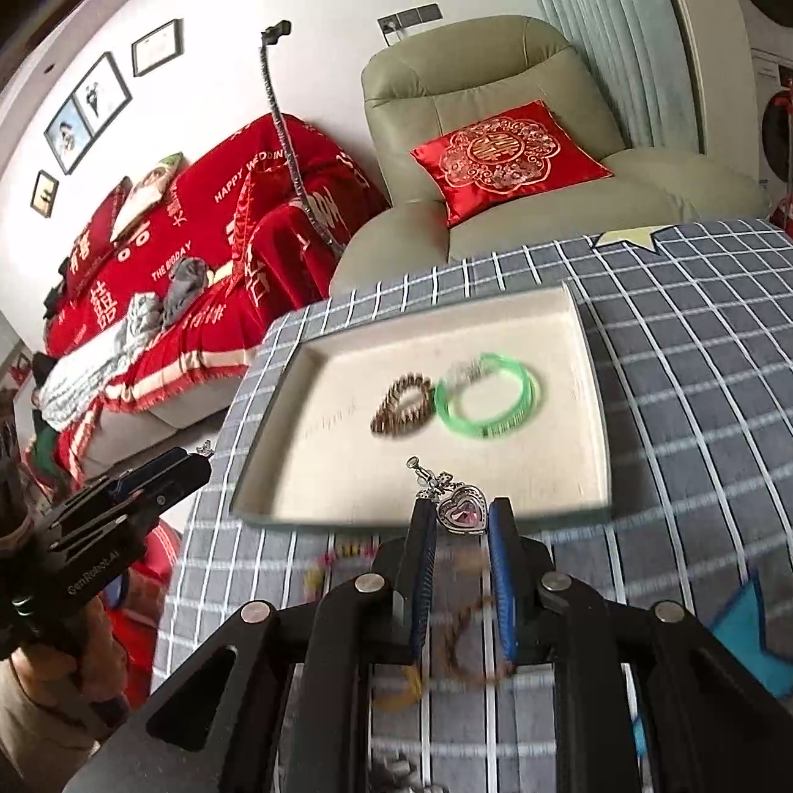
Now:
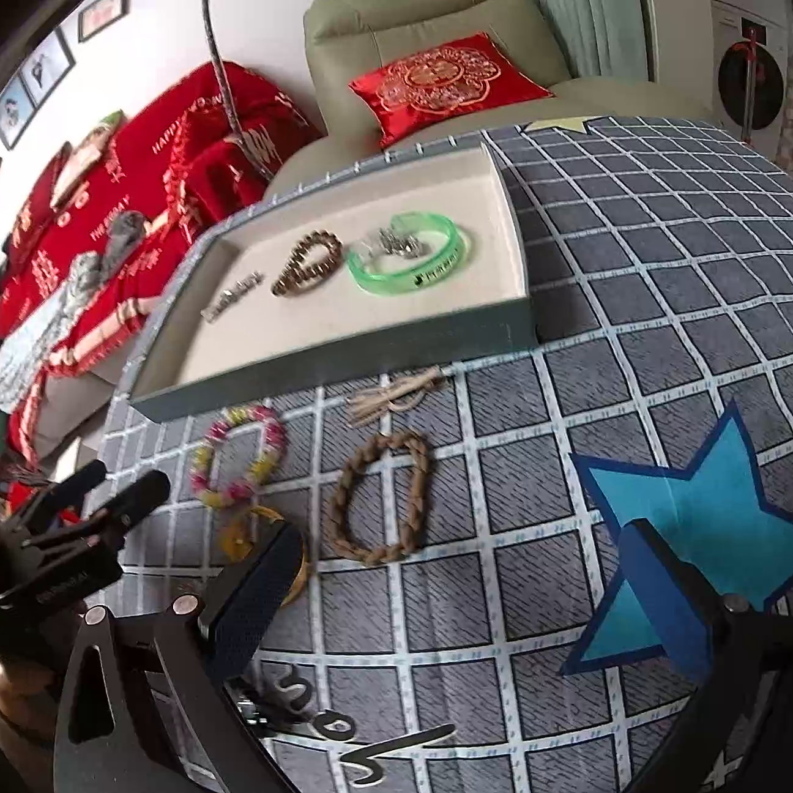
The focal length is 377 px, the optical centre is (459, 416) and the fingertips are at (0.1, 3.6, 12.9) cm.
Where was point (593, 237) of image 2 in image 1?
[662, 403]
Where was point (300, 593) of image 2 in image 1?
[413, 702]
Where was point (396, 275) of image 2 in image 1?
[481, 424]
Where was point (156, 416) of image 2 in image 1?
[258, 526]
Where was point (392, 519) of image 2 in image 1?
[491, 658]
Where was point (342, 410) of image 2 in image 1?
[448, 565]
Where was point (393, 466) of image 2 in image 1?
[493, 618]
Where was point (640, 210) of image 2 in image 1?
[704, 364]
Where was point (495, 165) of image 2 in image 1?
[574, 304]
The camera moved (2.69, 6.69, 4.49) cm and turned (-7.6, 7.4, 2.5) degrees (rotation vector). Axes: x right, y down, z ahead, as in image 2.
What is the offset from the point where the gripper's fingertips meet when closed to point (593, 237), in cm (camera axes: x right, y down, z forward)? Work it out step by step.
Match in image 1: (662, 403)
Lens distortion: too large to triangulate
Estimated depth ~ 21.3 cm
Right of the camera ~ 8.7 cm
Down from the camera ~ -11.6 cm
Offset = (right, down, depth) - fingertips = (8.7, -11.6, 21.3) - (0.1, 3.6, 12.9) = (8.6, -15.2, 8.4) cm
Between the fingers? no
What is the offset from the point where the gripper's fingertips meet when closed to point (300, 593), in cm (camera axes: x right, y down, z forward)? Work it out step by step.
Match in image 1: (413, 702)
Lens distortion: too large to triangulate
Estimated depth ~ 14.6 cm
Right of the camera ~ -7.2 cm
Down from the camera ~ 8.0 cm
Offset = (right, down, depth) - fingertips = (-7.2, 8.0, 14.6) - (0.1, 3.6, 12.9) = (-7.3, 4.4, 1.7) cm
Between the fingers? no
